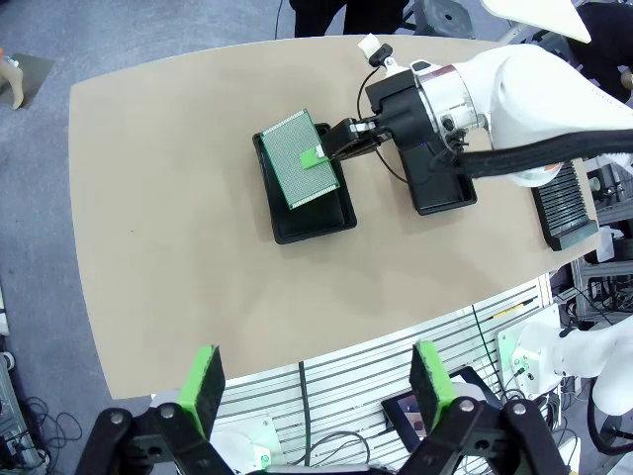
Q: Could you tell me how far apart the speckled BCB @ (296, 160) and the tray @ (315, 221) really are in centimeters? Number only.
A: 15.0
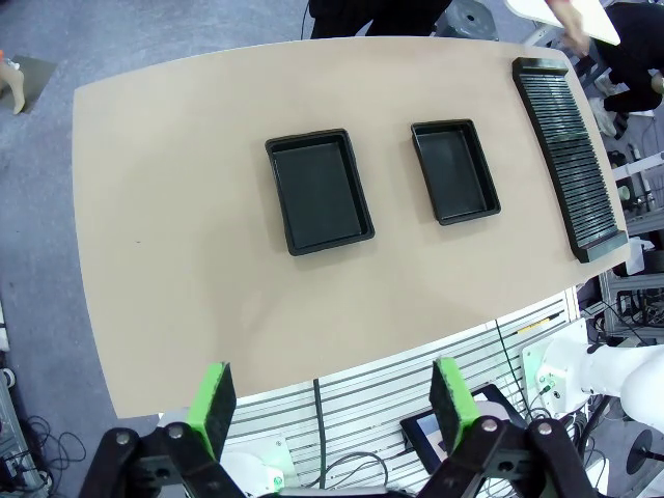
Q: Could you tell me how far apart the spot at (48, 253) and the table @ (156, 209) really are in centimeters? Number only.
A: 114.8
